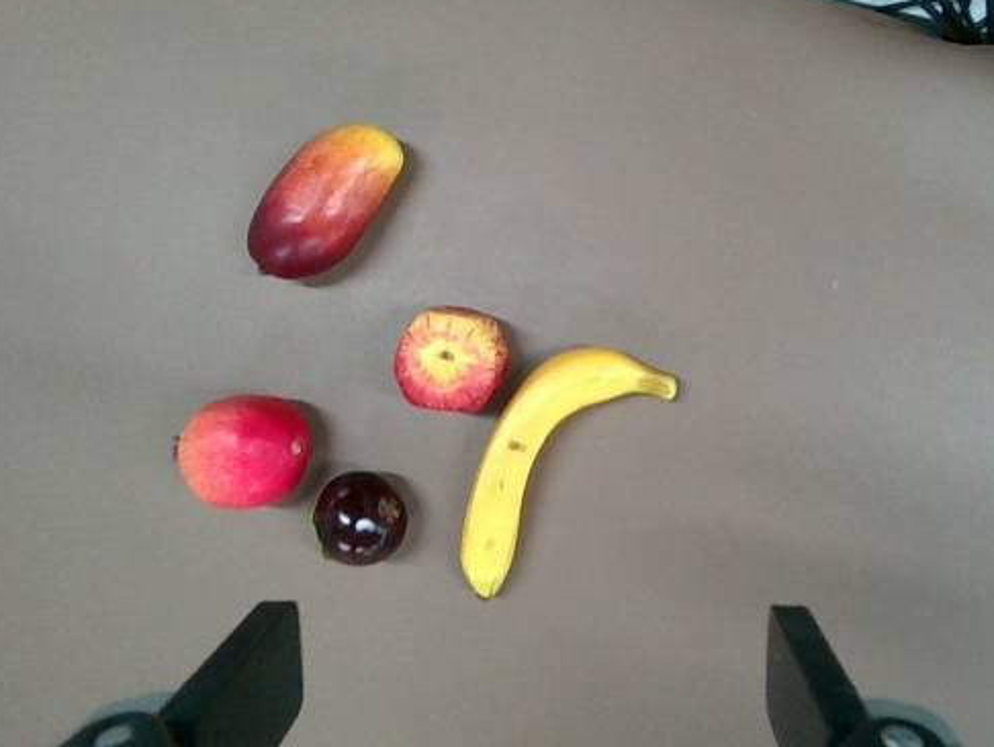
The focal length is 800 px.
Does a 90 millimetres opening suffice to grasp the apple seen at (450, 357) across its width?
Yes
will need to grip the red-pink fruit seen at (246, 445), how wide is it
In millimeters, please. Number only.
81
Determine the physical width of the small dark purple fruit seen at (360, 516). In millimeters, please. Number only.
58
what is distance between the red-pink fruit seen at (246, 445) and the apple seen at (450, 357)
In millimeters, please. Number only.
138
